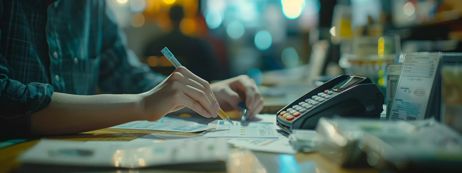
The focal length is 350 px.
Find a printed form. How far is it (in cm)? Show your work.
Position in the image: (165, 125)
Opposite edges: (112, 127), (206, 126)
Apparent size = sqrt((206 - 112)^2 + (127 - 126)^2) = 94 px
Physical size ≈ 15.1 cm
Depth = focal length * physical size / apparent size = 350 * 15.1 / 94 = 56.2 cm
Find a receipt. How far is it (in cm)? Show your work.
Position in the image: (243, 129)
Opposite edges: (205, 132), (275, 130)
Apparent size = sqrt((275 - 205)^2 + (132 - 130)^2) = 70 px
Physical size ≈ 10.2 cm
Depth = focal length * physical size / apparent size = 350 * 10.2 / 70 = 51.0 cm
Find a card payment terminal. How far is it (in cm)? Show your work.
Position in the image: (333, 103)
Opposite edges: (277, 117), (379, 91)
Apparent size = sqrt((379 - 277)^2 + (117 - 91)^2) = 105 px
Physical size ≈ 14.7 cm
Depth = focal length * physical size / apparent size = 350 * 14.7 / 105 = 49.0 cm
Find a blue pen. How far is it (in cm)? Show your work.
Position in the image: (178, 64)
Opposite edges: (162, 49), (233, 124)
Apparent size = sqrt((233 - 162)^2 + (124 - 49)^2) = 103 px
Physical size ≈ 16.8 cm
Depth = focal length * physical size / apparent size = 350 * 16.8 / 103 = 57.1 cm
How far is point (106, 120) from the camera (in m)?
0.501
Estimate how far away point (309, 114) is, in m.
0.479
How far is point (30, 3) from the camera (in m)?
0.609
